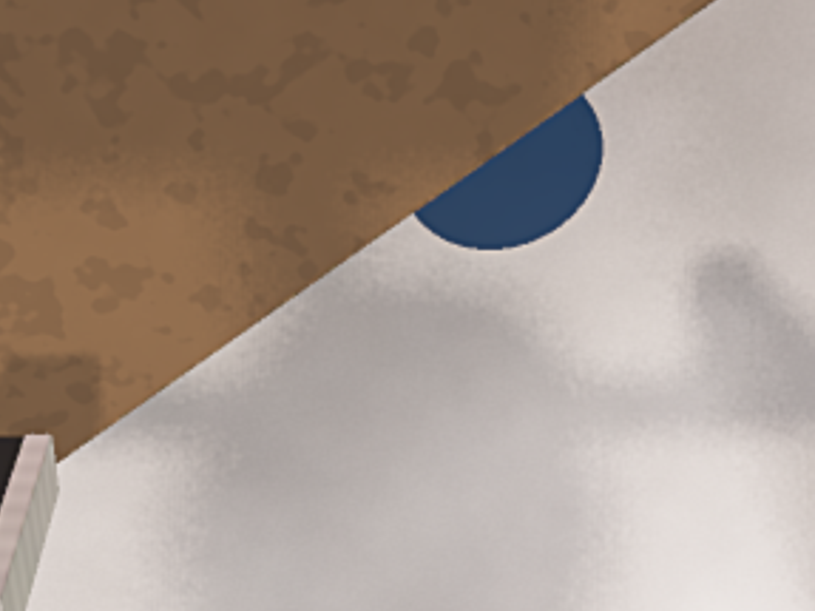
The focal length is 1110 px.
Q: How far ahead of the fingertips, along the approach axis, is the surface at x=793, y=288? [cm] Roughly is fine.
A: Approx. 8 cm.
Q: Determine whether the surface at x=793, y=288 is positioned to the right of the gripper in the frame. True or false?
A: True.
